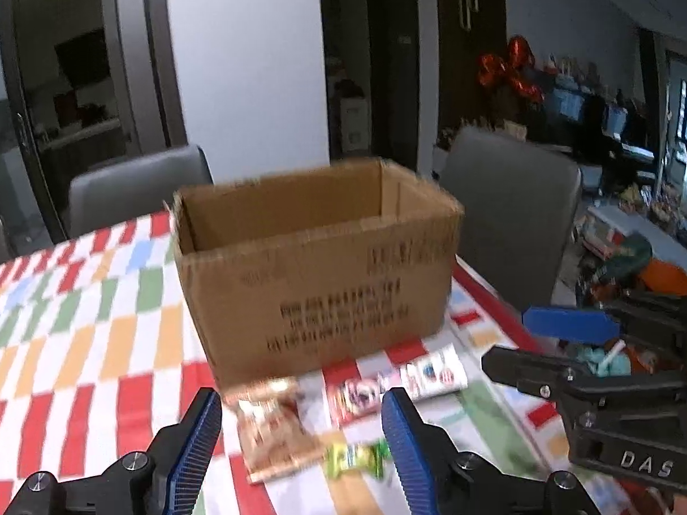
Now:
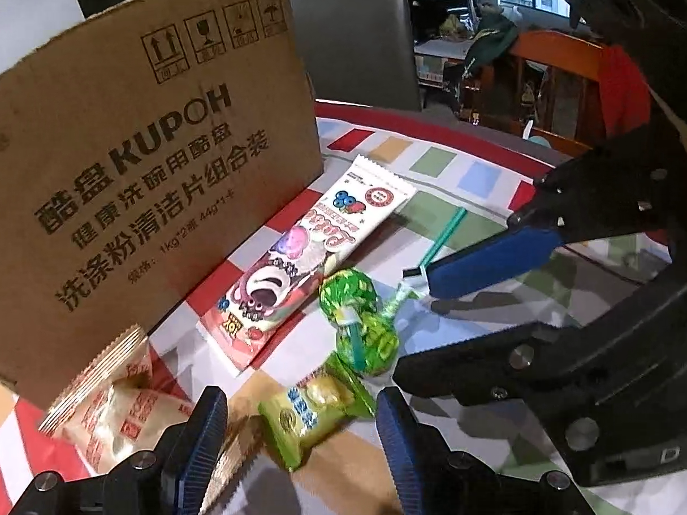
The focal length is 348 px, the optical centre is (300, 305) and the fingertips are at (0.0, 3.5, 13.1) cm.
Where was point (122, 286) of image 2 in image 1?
[299, 353]
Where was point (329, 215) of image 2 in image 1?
[417, 374]
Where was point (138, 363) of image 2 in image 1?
[289, 394]
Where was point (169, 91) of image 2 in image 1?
[370, 277]
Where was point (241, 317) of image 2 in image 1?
[346, 400]
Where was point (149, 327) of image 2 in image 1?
[296, 374]
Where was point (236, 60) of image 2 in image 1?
[412, 269]
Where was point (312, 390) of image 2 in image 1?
[358, 450]
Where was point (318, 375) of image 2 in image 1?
[365, 445]
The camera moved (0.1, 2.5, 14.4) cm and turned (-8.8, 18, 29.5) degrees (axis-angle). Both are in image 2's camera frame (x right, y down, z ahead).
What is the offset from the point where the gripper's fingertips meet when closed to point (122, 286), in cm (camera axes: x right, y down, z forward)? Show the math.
In image 1: (299, 353)
Lens distortion: too large to triangulate
Depth ≈ 14.9 cm
Right of the camera ≈ -8.4 cm
Down from the camera ≈ -0.9 cm
Offset = (right, down, depth) - fingertips = (-8.4, -0.9, 14.9) - (0.0, 3.5, 13.1) = (-8.4, -4.4, 1.8) cm
Would the fingertips close on that exact spot? no
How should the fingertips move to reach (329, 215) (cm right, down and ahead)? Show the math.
In image 1: (417, 374)
Lens distortion: small
Without the rotation = (417, 374) rotated by (8.8, -18, -29.5) degrees = (312, 284)
Disparity in y = 284 - 215 = 69 px
Pixels from centre = 284 - 305 = -21 px
Depth = (focal length * move down - pixels from centre * move ahead) / disparity = (348 * 2.5 - (-21) * 14.4) / 69 = (870 - (-302.4)) / 69 = 1172.4 / 69 = 17.0 cm
Right of the camera = (x - centre x) * depth / focal length = (329 - 300) * 17.0 / 348 = 1.4 cm
Down from the camera = (y - centre y) * depth / focal length = (215 - 305) * 17.0 / 348 = -4.4 cm
Offset = (right, down, depth) - fingertips = (1.4, -4.4, 17.0) - (0.0, 3.5, 13.1) = (1.4, -7.9, 3.9) cm
Would the fingertips close on that exact spot? no
